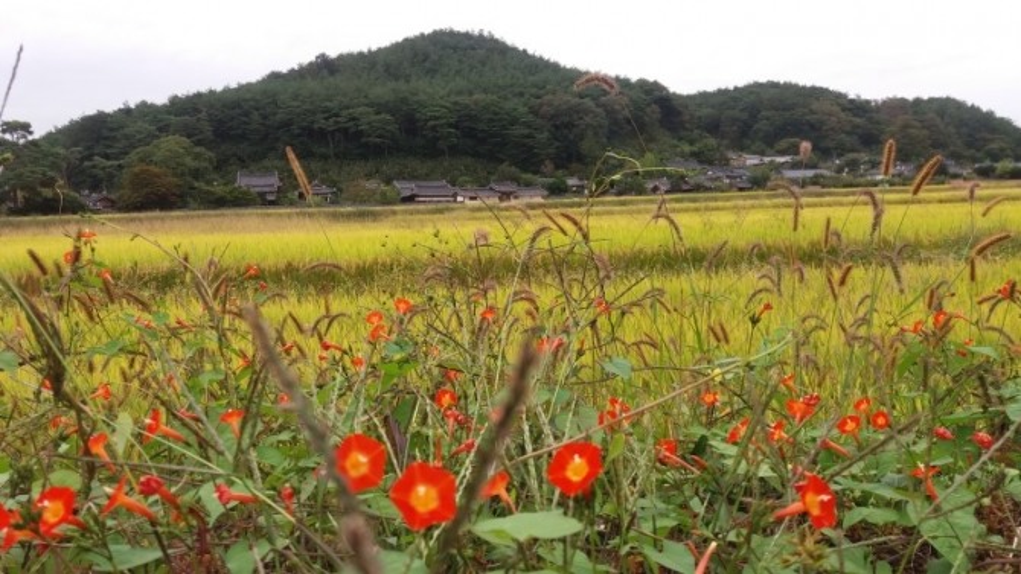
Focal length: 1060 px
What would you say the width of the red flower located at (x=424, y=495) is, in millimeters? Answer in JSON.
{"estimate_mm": 29}
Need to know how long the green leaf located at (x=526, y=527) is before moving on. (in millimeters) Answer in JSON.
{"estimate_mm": 47}
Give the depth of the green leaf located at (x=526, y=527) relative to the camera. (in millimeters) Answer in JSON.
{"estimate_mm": 463}
